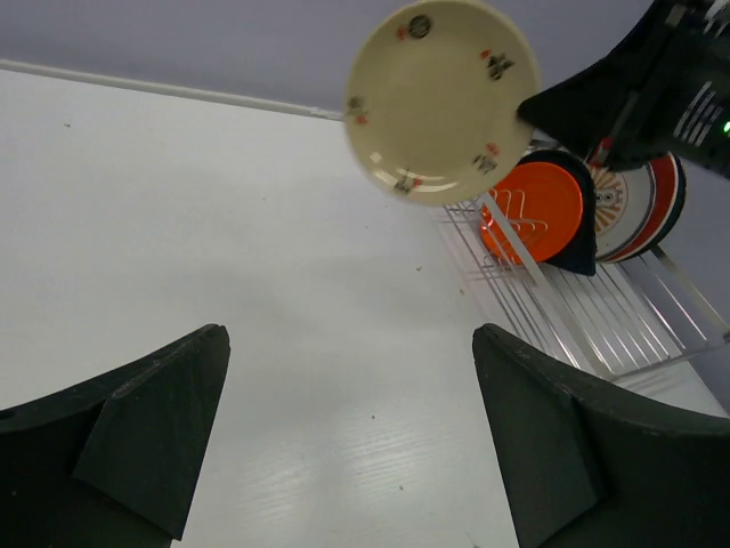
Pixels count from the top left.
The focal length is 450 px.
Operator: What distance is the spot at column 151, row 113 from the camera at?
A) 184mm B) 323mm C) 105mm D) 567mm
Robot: D) 567mm
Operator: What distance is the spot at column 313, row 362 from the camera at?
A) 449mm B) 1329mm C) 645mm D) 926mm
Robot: A) 449mm
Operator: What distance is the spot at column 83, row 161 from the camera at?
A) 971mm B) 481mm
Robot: B) 481mm
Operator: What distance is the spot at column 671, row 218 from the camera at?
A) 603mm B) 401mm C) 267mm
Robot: A) 603mm
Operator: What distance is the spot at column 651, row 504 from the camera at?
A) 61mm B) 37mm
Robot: A) 61mm
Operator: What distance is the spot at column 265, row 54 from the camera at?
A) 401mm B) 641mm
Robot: B) 641mm
